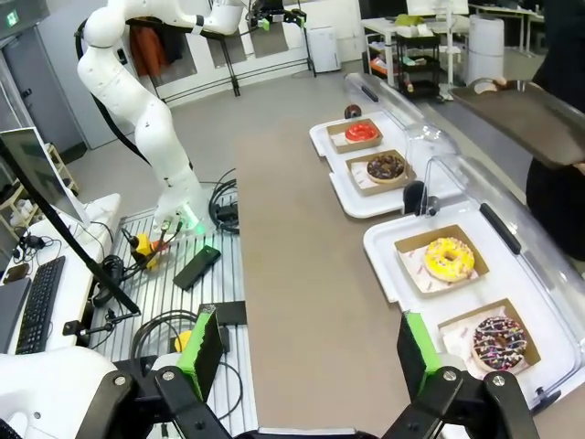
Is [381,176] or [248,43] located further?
[248,43]

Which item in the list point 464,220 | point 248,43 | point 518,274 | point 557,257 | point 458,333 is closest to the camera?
point 557,257

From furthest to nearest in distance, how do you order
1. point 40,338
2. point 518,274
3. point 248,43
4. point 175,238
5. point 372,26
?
1. point 248,43
2. point 372,26
3. point 175,238
4. point 40,338
5. point 518,274

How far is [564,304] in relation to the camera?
29.9 centimetres

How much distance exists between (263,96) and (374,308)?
3.54 m

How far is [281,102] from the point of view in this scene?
3404 millimetres

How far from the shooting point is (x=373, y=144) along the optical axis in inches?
35.64

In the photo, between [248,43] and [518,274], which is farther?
[248,43]

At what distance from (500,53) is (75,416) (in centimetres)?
364.8

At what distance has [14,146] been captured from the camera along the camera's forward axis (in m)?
0.70

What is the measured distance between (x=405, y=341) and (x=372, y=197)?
65.7 centimetres

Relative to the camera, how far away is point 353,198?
0.77m

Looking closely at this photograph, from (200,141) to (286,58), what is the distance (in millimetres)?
1780

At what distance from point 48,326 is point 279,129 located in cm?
98.4

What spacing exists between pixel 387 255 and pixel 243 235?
1.079 ft

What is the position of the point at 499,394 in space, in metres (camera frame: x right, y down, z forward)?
(0.061, 0.049, 0.075)

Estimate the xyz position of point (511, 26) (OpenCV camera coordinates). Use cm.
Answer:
(355.0, -327.3, 381.8)

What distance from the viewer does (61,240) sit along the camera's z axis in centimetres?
103.7

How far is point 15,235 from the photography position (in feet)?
7.49

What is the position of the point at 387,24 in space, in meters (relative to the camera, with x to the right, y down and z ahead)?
(0.953, -2.064, 2.845)

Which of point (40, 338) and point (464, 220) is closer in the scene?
point (464, 220)

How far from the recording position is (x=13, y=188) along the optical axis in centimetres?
239.7

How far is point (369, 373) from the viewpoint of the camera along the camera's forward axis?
0.48m
